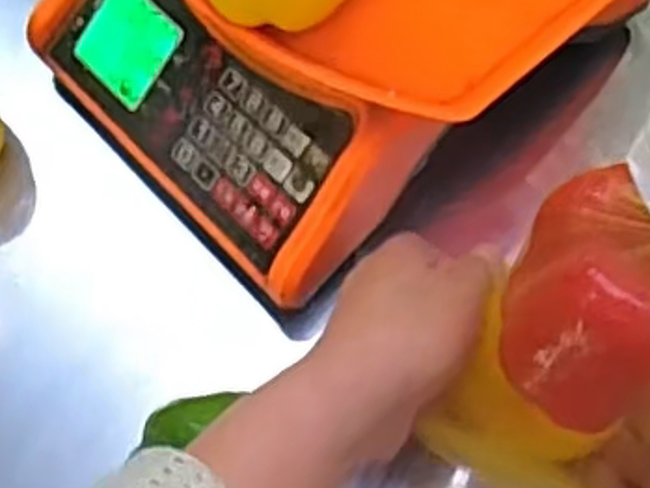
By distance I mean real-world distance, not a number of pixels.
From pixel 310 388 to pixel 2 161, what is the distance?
319mm

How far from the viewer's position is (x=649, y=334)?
365 millimetres

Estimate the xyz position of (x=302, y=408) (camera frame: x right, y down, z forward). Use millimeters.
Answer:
(-8, 59, 387)

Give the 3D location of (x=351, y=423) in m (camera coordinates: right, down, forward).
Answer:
(0.010, 0.065, 0.395)

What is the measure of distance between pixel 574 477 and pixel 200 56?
28.6 centimetres

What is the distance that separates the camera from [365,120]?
0.52 meters

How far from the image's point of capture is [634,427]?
0.47m

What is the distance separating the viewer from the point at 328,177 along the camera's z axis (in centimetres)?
52.4

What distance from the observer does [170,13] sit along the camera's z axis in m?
0.58

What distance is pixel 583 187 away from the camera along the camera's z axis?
389mm

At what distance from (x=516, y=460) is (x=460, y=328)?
0.09 metres

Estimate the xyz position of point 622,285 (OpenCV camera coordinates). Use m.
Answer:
(0.102, 0.014, 0.366)

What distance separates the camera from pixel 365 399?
15.71 inches

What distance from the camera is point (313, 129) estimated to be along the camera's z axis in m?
0.54

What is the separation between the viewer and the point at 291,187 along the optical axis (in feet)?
1.79
